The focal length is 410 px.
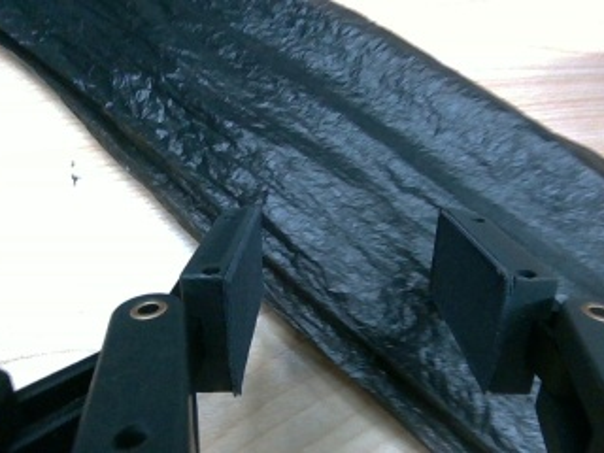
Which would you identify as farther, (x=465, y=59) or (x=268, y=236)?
(x=465, y=59)

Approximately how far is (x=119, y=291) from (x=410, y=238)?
0.093 metres

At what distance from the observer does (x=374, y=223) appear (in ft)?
0.434

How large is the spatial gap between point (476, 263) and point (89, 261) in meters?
0.117

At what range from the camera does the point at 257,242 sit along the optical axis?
9.9 centimetres

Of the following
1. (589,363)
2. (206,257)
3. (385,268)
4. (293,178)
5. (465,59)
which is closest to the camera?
(589,363)

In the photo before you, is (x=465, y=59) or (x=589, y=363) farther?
(x=465, y=59)

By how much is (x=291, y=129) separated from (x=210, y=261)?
0.313 ft

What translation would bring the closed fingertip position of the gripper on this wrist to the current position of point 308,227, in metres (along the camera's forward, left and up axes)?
(0.015, 0.010, 0.007)

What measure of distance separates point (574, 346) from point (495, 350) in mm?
16

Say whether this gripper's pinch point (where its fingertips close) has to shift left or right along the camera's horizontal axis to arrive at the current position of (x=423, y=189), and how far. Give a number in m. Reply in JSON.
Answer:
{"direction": "right", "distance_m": 0.031}

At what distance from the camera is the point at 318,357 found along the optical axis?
0.407ft

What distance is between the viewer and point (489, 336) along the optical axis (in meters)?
0.077

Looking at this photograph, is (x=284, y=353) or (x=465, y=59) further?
(x=465, y=59)

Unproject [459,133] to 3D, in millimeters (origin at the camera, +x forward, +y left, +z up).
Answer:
(163, -63, 38)

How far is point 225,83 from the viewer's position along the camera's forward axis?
16.9 cm

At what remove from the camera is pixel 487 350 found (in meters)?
0.078

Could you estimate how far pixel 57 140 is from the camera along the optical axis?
0.155 metres

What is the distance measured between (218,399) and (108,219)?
0.233 feet

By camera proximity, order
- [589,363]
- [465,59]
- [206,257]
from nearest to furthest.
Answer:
[589,363] → [206,257] → [465,59]

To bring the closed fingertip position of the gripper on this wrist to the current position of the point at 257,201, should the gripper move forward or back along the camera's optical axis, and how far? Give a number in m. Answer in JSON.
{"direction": "forward", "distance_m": 0.021}

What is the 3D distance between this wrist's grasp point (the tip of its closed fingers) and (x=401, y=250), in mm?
23

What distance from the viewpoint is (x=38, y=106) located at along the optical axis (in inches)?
6.39

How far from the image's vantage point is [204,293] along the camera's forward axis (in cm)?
7.2

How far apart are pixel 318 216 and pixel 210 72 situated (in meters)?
0.084

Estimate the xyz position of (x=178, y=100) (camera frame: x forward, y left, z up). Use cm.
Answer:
(16.2, 4.9, 4.9)

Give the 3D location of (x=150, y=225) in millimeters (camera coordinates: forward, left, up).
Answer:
(142, 52, 0)
